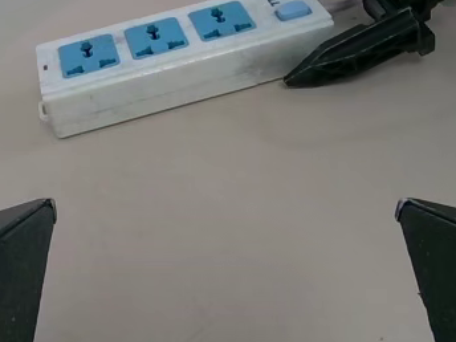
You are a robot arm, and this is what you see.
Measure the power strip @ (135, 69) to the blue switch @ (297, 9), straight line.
102 millimetres
